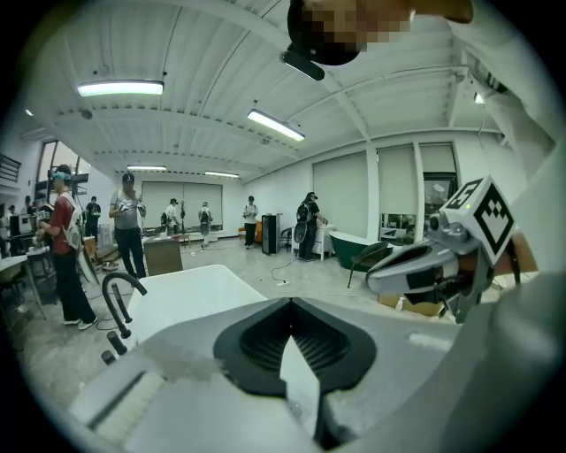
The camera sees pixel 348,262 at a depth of 236.6 cm.
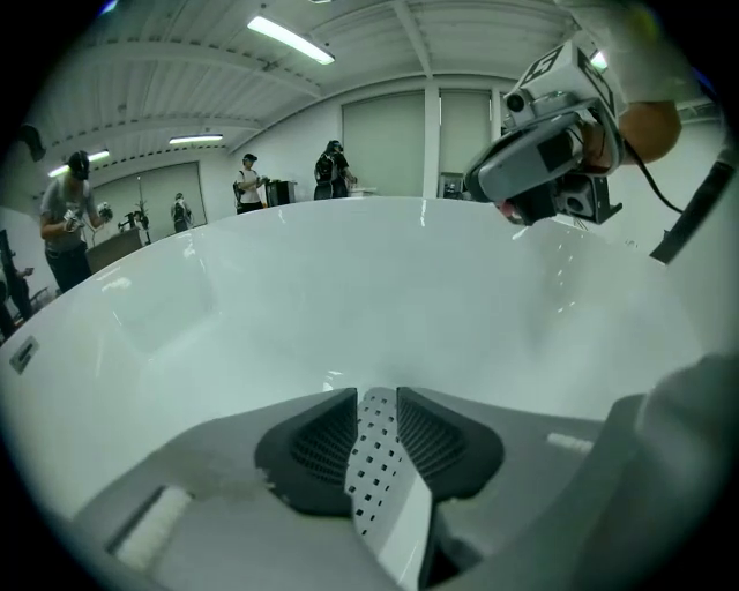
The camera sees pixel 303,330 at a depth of 52.7 cm.
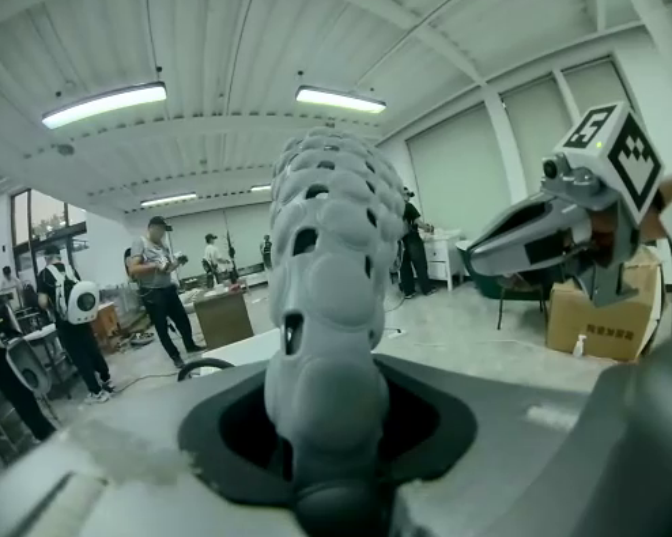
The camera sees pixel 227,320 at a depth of 175.6 cm.
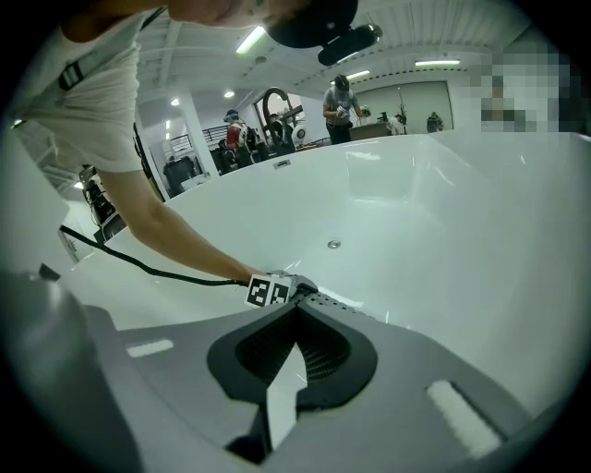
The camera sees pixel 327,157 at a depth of 84.9 cm.
